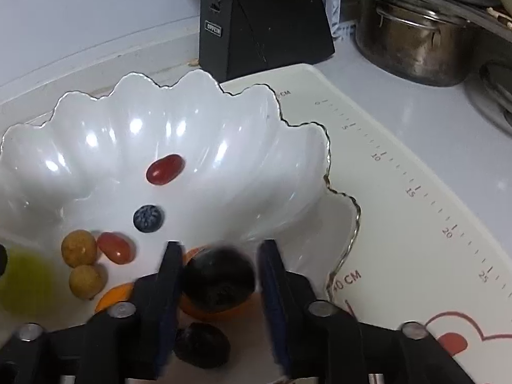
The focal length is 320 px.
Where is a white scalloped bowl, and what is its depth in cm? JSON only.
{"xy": [253, 181], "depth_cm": 23.2}
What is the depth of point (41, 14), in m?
0.32
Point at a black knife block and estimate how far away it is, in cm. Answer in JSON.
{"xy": [267, 19], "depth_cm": 32.3}
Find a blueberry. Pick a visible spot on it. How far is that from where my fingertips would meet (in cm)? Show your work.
Where the fingertips would meet: pixel (222, 253), depth ≈ 12.9 cm
Blueberry: pixel (148, 217), depth ≈ 22.0 cm
Ahead = object depth - fingertip depth = 22.0 - 12.9 = 9.1 cm
Right of the fingertips ≈ -5.2 cm
Down from the fingertips ≈ 0.0 cm
Distance = sqrt(ahead^2 + right^2 + down^2) = sqrt(9.1^2 + (-5.2)^2 + 0.0^2) = 10.5 cm
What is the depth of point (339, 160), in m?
0.27
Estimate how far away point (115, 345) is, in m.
0.06
